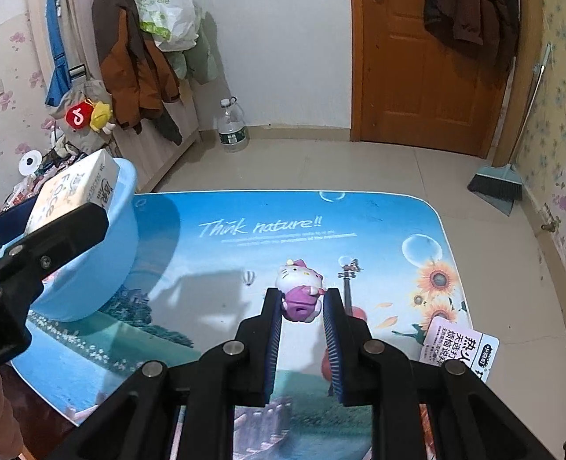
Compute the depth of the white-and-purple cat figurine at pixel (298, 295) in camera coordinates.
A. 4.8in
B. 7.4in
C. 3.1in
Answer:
A.
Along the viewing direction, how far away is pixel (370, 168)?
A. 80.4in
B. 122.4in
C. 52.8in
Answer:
C.
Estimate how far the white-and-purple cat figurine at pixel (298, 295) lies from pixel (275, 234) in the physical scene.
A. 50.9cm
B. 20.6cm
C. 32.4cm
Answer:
B.
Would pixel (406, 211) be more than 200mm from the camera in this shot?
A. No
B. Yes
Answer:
B.
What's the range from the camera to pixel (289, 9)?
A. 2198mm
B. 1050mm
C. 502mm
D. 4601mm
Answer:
B.
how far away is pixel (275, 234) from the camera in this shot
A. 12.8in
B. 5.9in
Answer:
A.
